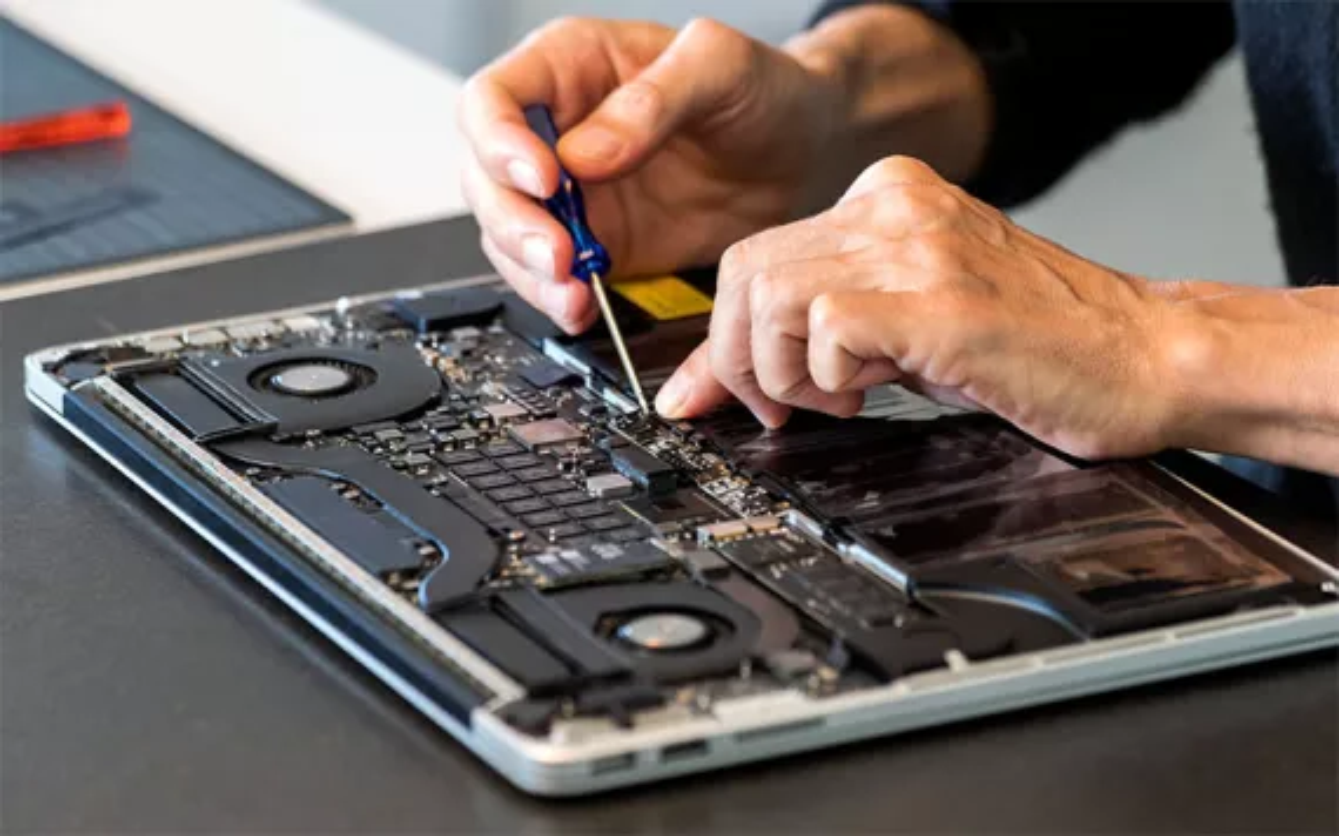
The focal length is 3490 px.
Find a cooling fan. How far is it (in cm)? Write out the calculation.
Position in the image: (327, 383)
Endpoints: (198, 374), (440, 386)
Size in the image = √((440 − 198)² + (386 − 374)²) = 242 px
Physical size ≈ 6.3 cm
Distance from the camera = focal length × physical size / size in the image = 3490 × 6.3 / 242 = 90.9 cm
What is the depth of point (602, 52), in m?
1.07
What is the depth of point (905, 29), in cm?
122.0
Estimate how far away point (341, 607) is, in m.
0.79
